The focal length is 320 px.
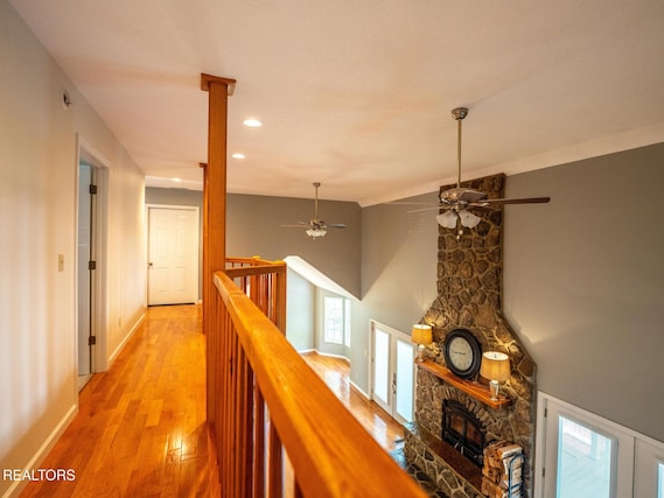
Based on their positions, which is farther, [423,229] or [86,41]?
[423,229]

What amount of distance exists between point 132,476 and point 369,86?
2.64 meters

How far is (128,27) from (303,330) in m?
10.1

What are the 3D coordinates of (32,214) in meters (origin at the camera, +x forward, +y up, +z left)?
(1.71, 0.18, 1.53)

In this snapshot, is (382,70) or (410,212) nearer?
(382,70)

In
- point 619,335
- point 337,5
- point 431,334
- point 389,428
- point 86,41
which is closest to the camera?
point 337,5

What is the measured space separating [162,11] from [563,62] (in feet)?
7.04

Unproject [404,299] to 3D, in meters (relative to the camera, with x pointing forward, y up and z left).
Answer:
(6.30, -0.99, -1.44)

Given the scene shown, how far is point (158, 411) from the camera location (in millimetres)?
2291

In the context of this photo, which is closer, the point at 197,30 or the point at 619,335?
the point at 197,30

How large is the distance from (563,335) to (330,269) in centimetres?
490

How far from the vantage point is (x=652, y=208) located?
2771 mm

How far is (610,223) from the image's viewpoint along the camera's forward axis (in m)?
3.07

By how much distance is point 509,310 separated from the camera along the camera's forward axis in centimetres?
415

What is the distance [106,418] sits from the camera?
7.22ft

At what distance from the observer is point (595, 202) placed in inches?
126

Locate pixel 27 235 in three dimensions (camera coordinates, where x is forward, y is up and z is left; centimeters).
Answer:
(167, 7, 152)

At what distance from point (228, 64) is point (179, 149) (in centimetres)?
217

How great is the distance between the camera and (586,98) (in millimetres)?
2242

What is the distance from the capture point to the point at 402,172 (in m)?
4.71

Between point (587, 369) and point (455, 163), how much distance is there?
2746 mm

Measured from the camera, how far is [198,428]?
2.09 meters

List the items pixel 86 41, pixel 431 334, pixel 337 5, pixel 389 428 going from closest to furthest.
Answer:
pixel 337 5, pixel 86 41, pixel 431 334, pixel 389 428
